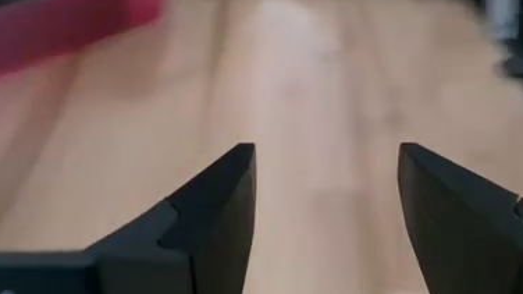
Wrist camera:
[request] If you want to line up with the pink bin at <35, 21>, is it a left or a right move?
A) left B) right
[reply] A
